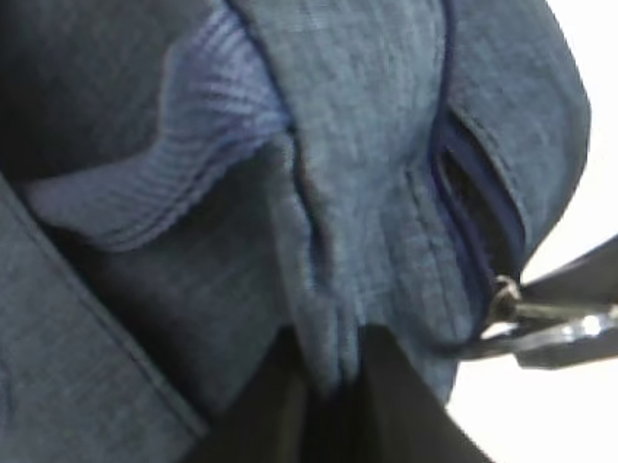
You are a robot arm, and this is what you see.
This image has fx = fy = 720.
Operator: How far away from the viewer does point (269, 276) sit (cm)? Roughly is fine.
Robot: 11
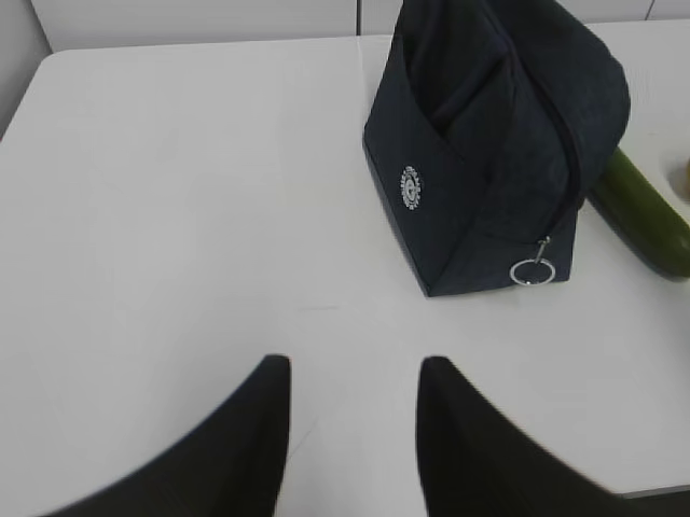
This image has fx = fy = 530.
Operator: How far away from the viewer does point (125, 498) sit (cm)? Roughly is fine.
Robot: 6
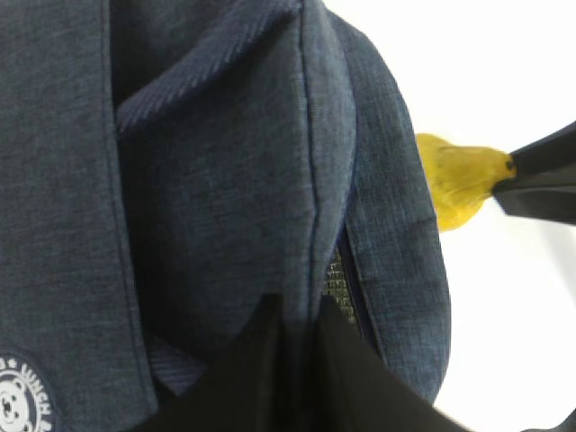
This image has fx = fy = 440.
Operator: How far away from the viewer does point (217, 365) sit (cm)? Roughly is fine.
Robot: 8
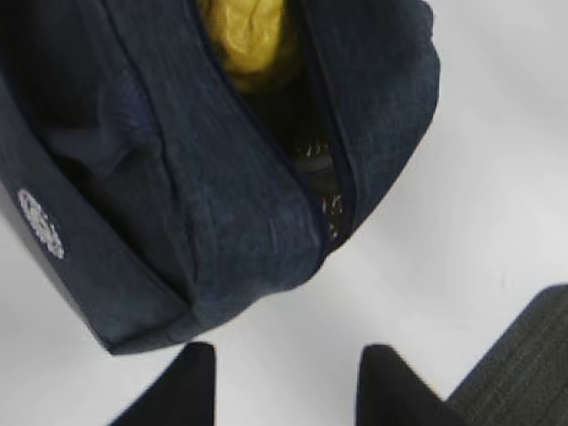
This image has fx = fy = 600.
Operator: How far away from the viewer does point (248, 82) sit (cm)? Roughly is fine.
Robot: 26
